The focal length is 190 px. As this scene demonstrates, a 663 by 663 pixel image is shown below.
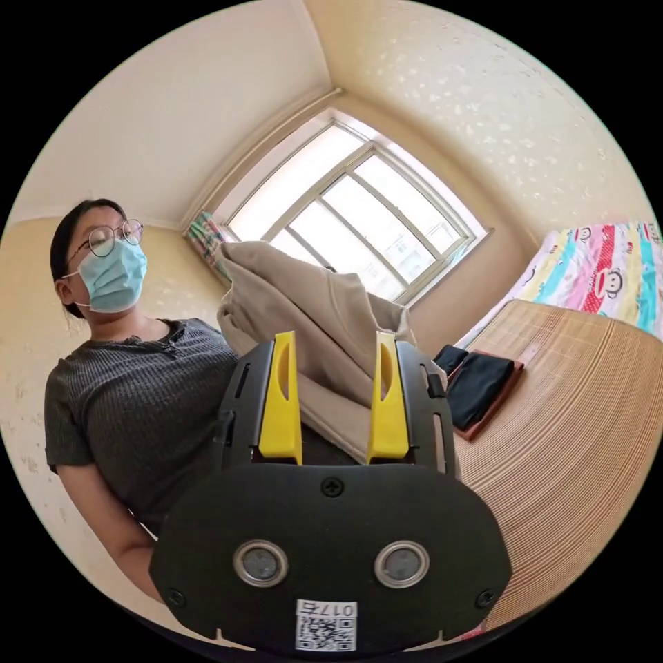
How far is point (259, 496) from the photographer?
0.041 m

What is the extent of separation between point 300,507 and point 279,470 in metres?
0.012

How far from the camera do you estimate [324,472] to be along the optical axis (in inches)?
1.88

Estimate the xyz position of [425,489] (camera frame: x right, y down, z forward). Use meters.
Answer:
(0.026, 0.042, 0.042)

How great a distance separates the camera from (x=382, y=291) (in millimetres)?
1739

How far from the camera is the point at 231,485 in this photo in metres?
0.042

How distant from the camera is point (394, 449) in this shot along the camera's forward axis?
0.060 meters

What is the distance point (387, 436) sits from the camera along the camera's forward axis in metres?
0.064

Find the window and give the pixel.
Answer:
(345, 214)

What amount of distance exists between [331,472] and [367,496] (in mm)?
12

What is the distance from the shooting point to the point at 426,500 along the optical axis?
0.039 metres

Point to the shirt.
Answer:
(314, 324)

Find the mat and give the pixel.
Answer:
[587, 442]

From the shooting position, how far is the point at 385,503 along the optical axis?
0.040 m

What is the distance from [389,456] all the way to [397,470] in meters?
0.012

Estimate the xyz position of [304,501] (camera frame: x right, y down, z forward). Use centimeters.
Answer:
(-0.8, 4.3, 4.1)
